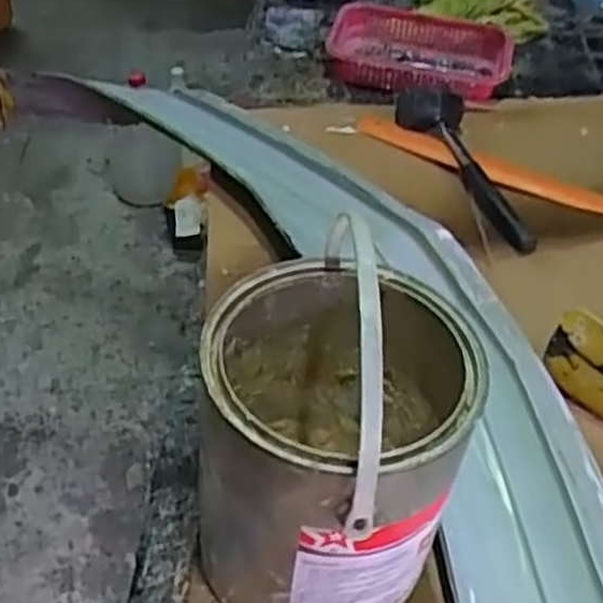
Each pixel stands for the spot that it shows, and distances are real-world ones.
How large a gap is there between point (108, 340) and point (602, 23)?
1082 mm

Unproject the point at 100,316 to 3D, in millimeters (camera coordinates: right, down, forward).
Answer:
(-422, 31, 1733)

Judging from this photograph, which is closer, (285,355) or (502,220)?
(285,355)

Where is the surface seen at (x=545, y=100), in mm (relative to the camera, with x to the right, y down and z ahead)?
(307, -254, 1060)

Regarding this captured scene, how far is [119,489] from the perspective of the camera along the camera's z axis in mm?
1465

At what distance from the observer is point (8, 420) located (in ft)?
5.067

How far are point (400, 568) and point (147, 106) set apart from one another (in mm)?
646

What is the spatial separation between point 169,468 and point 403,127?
0.532m

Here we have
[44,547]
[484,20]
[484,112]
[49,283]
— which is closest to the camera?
[484,112]

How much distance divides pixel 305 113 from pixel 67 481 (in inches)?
31.54

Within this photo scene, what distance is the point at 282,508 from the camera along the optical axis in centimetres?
45.2

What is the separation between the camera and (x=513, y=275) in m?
0.872

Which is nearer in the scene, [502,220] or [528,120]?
[502,220]

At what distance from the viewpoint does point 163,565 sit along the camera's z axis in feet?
1.968

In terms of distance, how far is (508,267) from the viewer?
2.872ft

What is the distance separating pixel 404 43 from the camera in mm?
1145

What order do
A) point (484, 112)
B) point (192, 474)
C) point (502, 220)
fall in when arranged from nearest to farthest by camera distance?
point (192, 474) < point (502, 220) < point (484, 112)

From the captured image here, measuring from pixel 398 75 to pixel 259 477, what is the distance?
747 millimetres

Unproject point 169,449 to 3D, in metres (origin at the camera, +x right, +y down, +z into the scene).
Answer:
(-0.107, 0.120, 0.672)

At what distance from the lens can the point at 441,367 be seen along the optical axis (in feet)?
1.883

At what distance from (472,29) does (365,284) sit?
2.654ft

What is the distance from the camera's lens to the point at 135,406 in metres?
1.583
